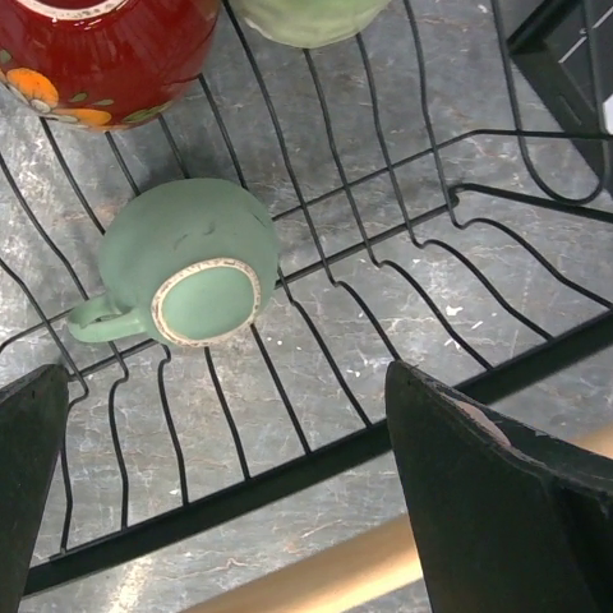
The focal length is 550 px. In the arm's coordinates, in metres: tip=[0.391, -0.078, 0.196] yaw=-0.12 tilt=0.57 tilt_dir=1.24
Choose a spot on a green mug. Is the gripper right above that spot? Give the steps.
Green mug: at (185, 262)
Going straight down, the gripper lands at: (195, 281)
Offset right in the image ~ -0.004 m
Offset up in the image ~ 0.008 m
Image right, in the arm's axes = (cos(yaw), sin(yaw)) = (cos(-0.12), sin(-0.12)) = (0.993, -0.120)
Image up, in the arm's axes = (-sin(yaw), cos(yaw)) = (0.120, 0.993)
Move = offset right * image right + offset up * image up = -0.004 * (0.993, -0.120) + 0.008 * (0.120, 0.993) = (-0.003, 0.008) m
Target = tip + move = (0.391, -0.078) + (-0.003, 0.008) = (0.388, -0.070) m
Length of the move = sqrt((-0.003)**2 + 0.008**2) = 0.009 m
Lined up (within 0.02 m)? 0.009 < 0.02, so yes
